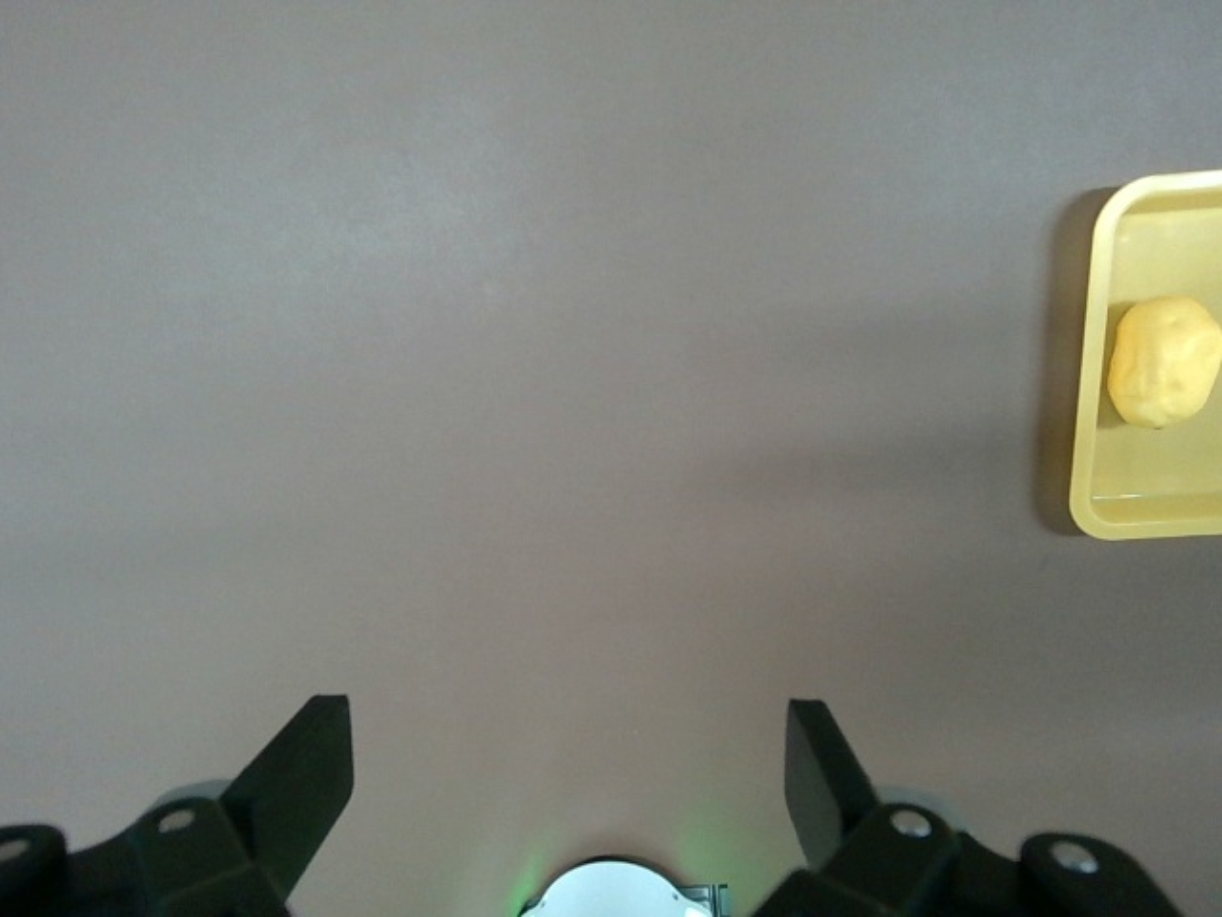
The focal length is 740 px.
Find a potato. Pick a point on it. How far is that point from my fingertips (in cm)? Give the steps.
Where the fingertips would meet: at (570, 746), depth ≈ 16.4 cm
Potato: at (1169, 342), depth ≈ 50.2 cm
Ahead = object depth - fingertip depth = 50.2 - 16.4 = 33.8 cm
Right of the fingertips ≈ 38.9 cm
Down from the fingertips ≈ -14.7 cm
Total distance = √(ahead² + right² + down²) = √(33.8² + 38.9² + (-14.7)²) = 53.6 cm
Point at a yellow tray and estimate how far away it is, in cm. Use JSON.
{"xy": [1138, 482], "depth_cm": 57.3}
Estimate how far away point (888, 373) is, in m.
0.560
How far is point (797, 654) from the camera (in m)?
0.624
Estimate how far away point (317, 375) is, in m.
0.584
